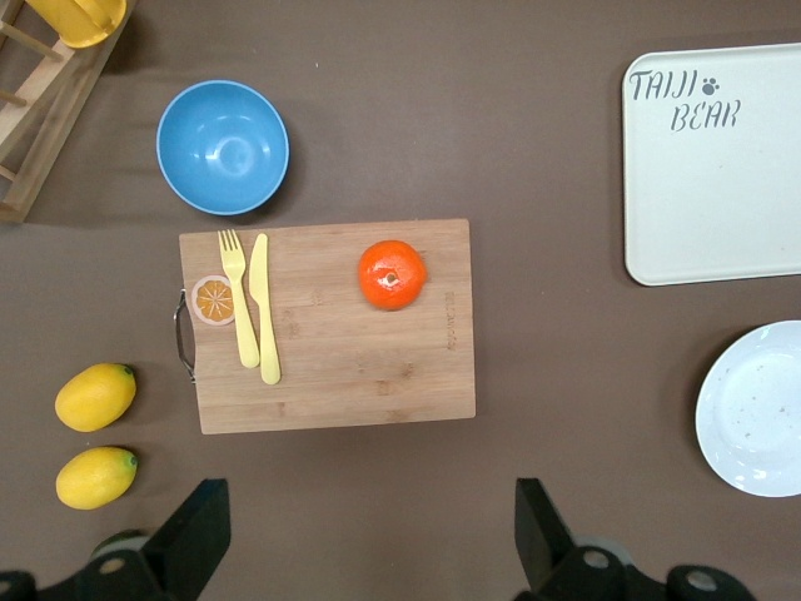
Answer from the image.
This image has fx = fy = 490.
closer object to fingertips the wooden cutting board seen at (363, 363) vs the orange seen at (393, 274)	The orange.
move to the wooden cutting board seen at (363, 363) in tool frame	Left 0.038 m, down 0.041 m, forward 0.402 m.
